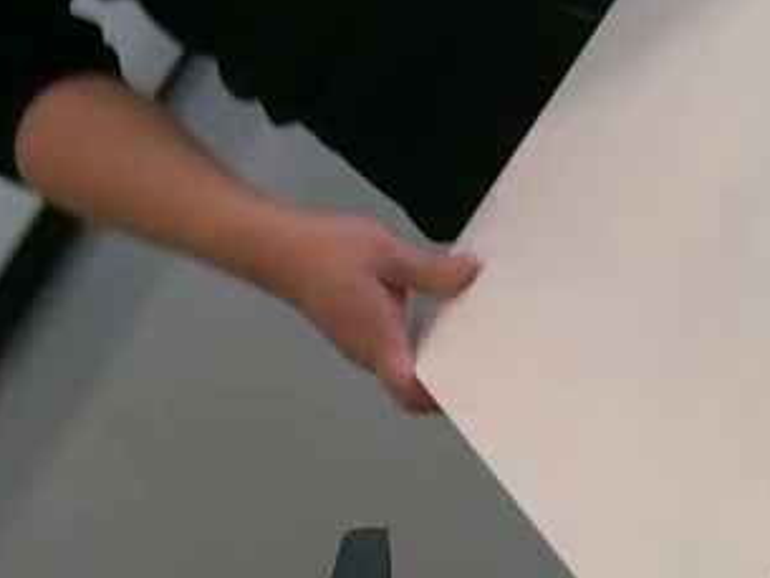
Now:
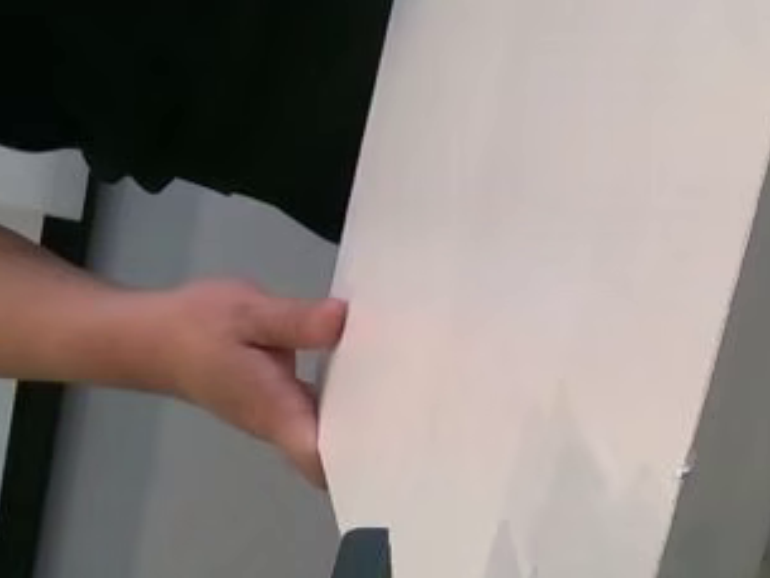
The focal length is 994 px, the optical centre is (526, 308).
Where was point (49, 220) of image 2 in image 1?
hidden
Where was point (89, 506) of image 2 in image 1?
[9, 414]
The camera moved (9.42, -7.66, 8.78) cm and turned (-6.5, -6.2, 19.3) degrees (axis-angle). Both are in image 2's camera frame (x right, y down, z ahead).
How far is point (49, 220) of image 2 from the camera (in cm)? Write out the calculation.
In image 1: hidden, so can't triangulate
Depth ≈ 120.6 cm
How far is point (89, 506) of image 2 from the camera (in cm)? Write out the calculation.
In image 1: (9, 414)
Lens distortion: small
Without the rotation = (9, 414) rotated by (6.5, 6.2, -19.3) degrees = (184, 438)
Shift in x = 184 − 89 = 95 px
Pixels from centre = 184 − 526 = -342 px
Depth = (focal length × move right − pixels from centre × move ahead) / shift = (994 × 9.42 − (-342) × 8.78) / 95 = (9363.48 − (-3002.76)) / 95 = 12366.24 / 95 = 130.2 cm
